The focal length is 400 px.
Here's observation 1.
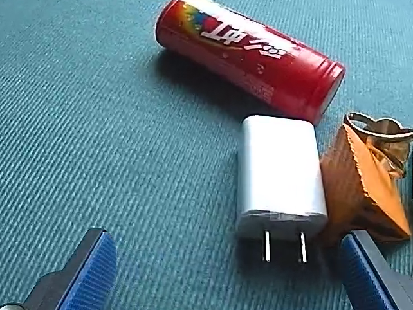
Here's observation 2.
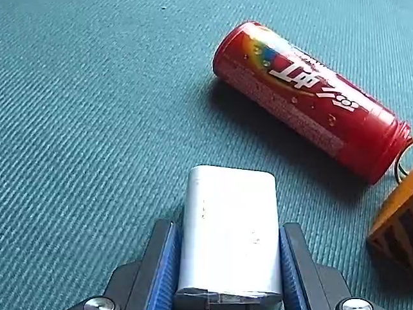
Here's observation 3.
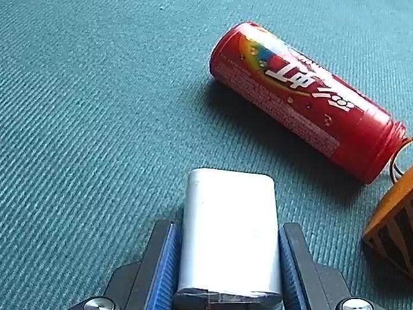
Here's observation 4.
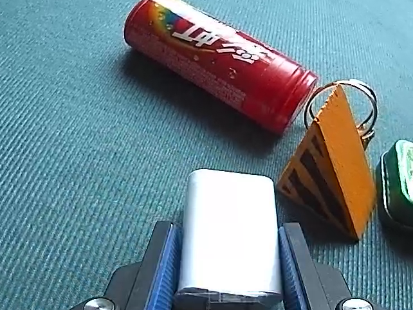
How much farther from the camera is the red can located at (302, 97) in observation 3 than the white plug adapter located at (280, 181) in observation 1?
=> 2.8cm.
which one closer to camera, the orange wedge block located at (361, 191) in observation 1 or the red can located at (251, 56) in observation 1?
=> The orange wedge block.
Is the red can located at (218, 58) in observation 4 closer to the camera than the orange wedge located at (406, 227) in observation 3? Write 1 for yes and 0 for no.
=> 0
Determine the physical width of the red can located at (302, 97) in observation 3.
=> 3.1cm.
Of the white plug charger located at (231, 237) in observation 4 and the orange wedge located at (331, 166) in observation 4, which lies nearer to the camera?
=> The white plug charger.
